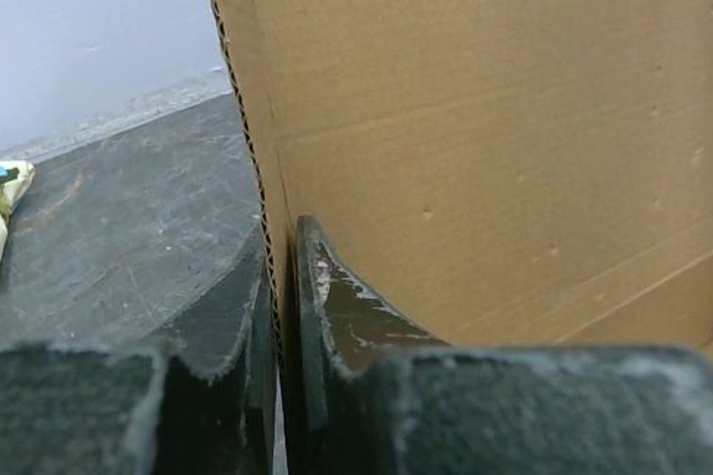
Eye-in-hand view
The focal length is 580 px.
- the compact ready-made brown cardboard box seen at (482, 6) separation from fingertips: 0.102 meters
